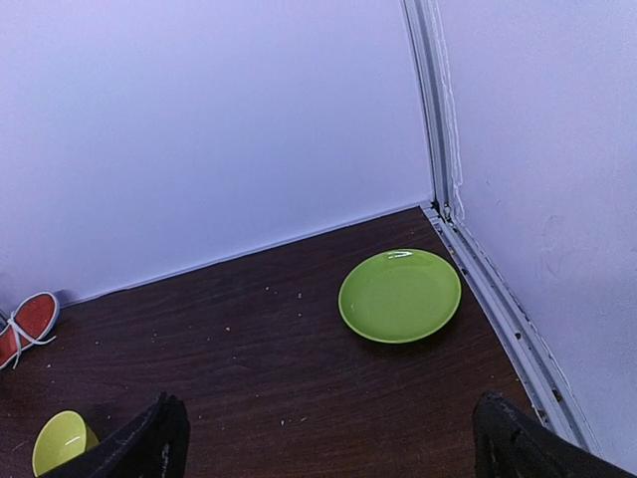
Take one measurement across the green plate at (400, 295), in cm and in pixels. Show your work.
True size ~ 14.9 cm
Opposite edges: (338, 296), (461, 296)
Apparent size = 461 - 338 = 123 px
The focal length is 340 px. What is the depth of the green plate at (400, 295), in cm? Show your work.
Distance from the camera = focal length * true size / apparent size = 340 * 14.9 / 123 = 41.2 cm
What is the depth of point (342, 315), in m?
0.39
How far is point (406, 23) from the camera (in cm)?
39.4
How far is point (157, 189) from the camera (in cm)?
50.6
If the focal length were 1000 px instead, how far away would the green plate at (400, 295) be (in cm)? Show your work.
Distance from the camera = focal length * true size / apparent size = 1000 * 14.9 / 123 = 121.1 cm
